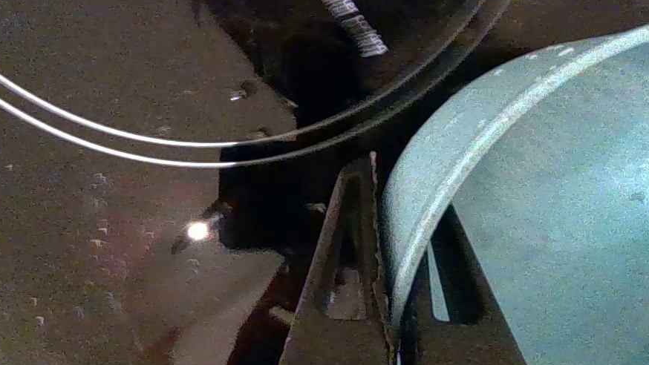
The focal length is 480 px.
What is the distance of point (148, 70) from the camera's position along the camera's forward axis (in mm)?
133

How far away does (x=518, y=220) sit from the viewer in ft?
0.484

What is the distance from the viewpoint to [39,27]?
5.02 inches

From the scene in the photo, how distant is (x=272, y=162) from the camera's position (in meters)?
0.141

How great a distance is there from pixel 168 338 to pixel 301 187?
63 millimetres

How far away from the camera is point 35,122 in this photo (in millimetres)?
133

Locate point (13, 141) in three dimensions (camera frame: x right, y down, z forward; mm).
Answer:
(-86, -11, 134)

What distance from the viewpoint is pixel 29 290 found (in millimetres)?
142

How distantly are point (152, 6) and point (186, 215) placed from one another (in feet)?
0.190

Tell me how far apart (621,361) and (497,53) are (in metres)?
0.105

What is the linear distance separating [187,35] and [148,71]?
0.015 m

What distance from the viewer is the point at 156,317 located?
0.147m

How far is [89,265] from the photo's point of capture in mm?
142

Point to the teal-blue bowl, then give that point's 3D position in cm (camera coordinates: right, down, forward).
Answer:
(601, 219), at (8.7, 1.2, 14.8)

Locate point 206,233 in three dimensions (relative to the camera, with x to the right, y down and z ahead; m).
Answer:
(-0.035, 0.015, 0.143)
